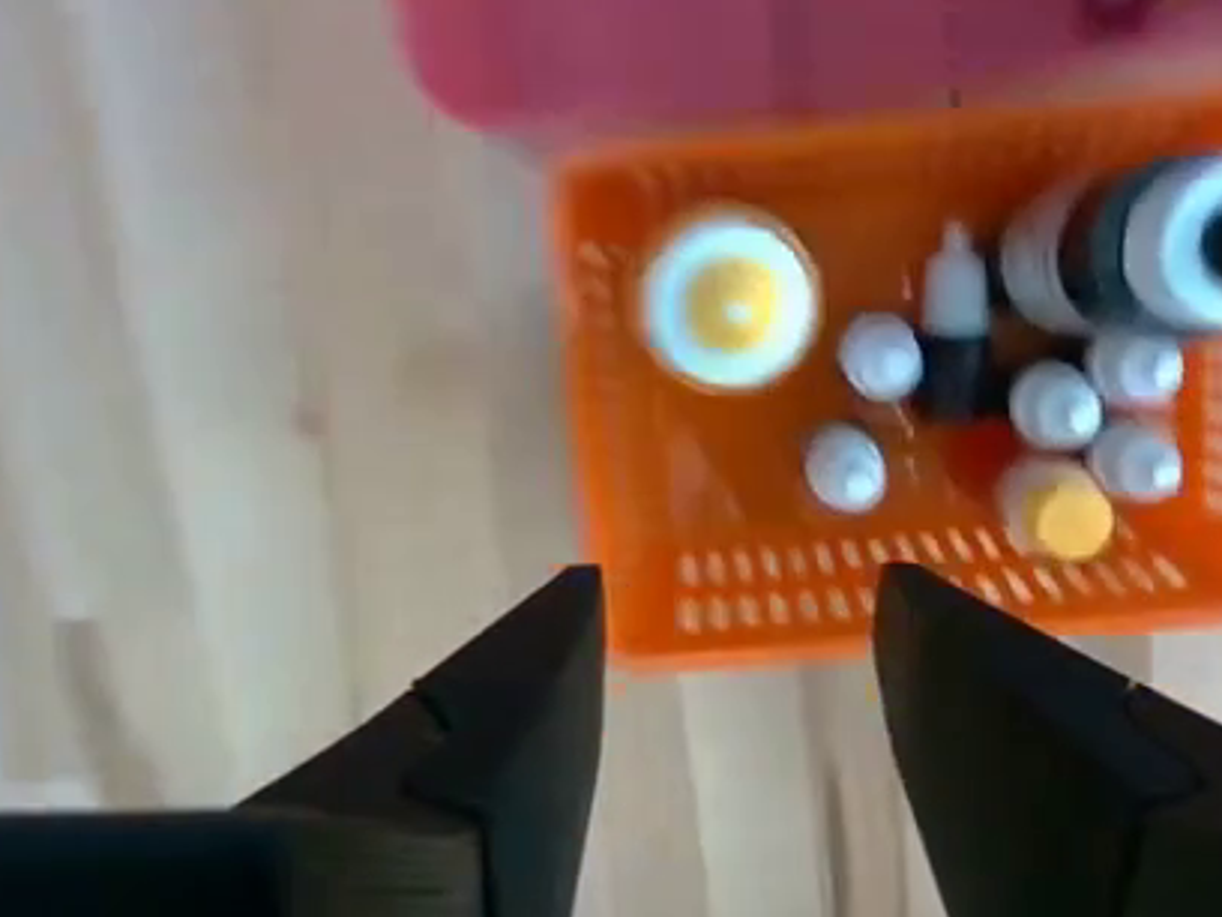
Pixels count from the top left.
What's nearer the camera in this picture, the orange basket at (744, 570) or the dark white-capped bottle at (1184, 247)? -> The dark white-capped bottle sits closer.
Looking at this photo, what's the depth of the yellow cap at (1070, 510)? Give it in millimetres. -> The depth is 207 mm.
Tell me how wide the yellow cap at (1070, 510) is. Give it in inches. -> I'd estimate 0.7 in.
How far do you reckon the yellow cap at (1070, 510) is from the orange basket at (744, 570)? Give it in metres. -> Around 0.082 m.
